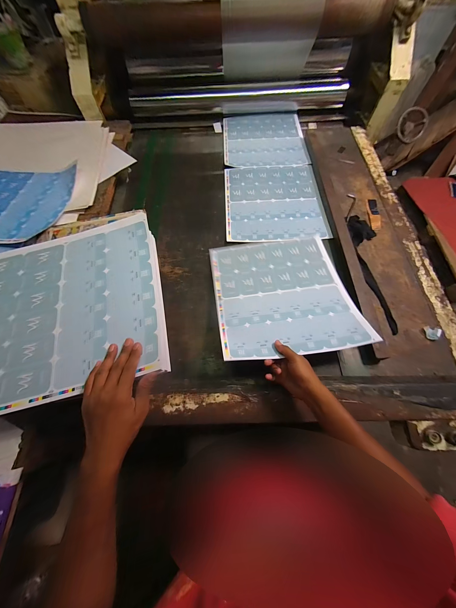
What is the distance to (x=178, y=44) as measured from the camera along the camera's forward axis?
36.64 inches

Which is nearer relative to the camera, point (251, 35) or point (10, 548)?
point (10, 548)

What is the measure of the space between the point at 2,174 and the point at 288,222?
3.425 feet

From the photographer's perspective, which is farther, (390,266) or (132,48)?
(132,48)

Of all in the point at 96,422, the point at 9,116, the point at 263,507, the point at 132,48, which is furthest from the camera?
the point at 9,116

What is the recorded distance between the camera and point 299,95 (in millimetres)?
1031

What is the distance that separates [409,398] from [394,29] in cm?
131.3

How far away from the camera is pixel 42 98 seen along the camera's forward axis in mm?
983

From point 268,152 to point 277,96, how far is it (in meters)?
0.366

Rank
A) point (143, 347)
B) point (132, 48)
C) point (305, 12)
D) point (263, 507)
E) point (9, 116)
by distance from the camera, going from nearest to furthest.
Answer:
1. point (143, 347)
2. point (263, 507)
3. point (305, 12)
4. point (132, 48)
5. point (9, 116)

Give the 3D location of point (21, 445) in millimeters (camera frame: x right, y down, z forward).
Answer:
(-423, 290, 443)

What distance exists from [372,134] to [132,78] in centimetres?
113.5

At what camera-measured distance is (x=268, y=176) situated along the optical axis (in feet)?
2.901

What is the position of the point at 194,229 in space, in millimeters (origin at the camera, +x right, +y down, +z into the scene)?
(-121, -270, 783)

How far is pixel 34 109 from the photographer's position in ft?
3.347

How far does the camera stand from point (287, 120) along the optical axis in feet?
3.409

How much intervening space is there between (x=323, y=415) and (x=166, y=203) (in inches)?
33.75

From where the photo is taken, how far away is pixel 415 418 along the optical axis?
508 mm

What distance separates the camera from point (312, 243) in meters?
0.701

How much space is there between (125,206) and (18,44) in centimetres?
84.4

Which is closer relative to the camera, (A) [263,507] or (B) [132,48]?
(A) [263,507]

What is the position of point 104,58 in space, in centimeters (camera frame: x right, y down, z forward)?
(-51.2, -102.3, 89.9)

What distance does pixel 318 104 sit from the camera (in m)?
1.023
